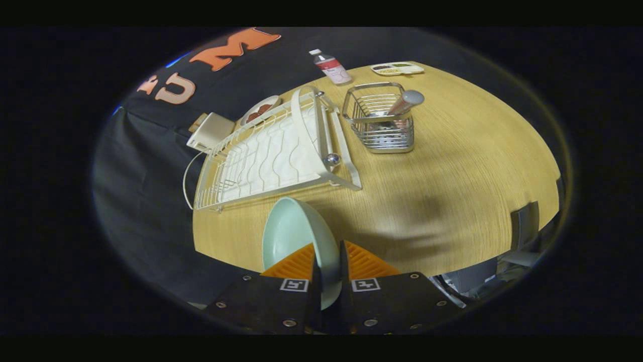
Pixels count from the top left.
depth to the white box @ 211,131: 49.6 centimetres
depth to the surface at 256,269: 27.5 centimetres
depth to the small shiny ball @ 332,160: 17.0 centimetres
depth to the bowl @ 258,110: 49.4 centimetres
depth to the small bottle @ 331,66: 30.6 centimetres
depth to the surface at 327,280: 10.1 centimetres
